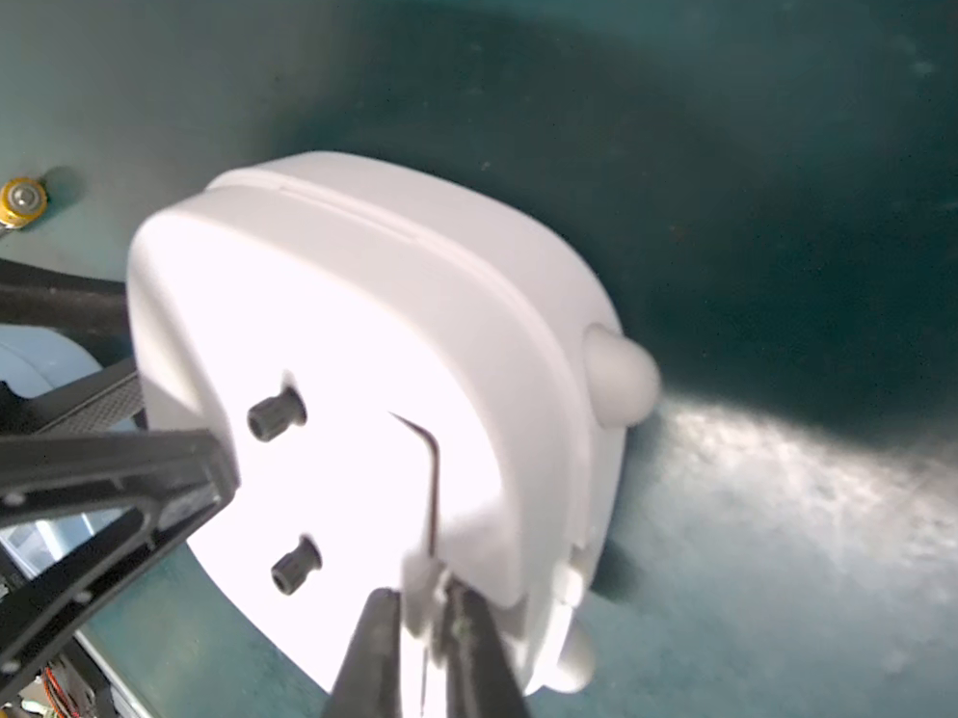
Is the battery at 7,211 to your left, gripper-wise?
yes
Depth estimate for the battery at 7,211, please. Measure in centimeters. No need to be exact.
23
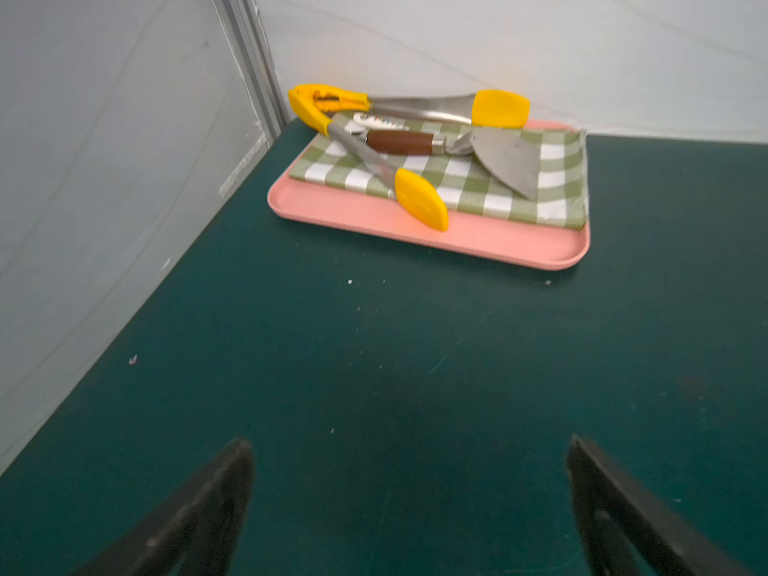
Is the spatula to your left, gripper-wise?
no
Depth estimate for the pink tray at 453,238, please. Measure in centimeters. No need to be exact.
28
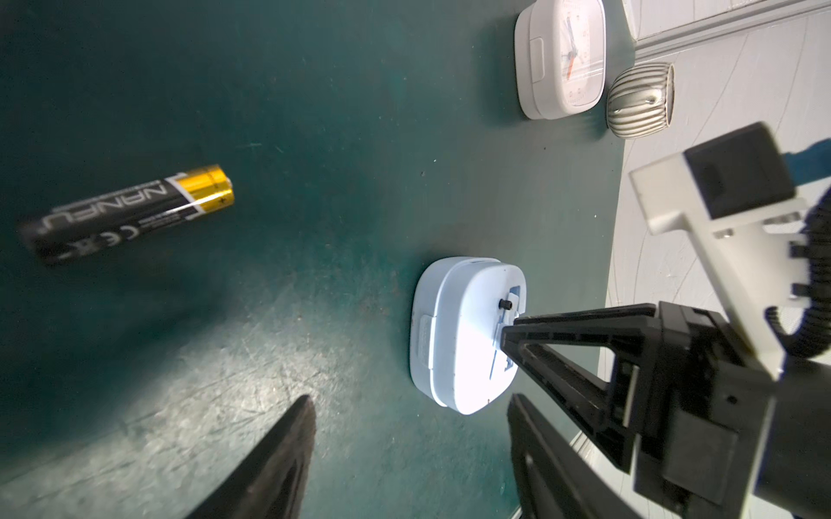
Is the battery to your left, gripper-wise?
yes
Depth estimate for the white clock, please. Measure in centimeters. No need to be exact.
23
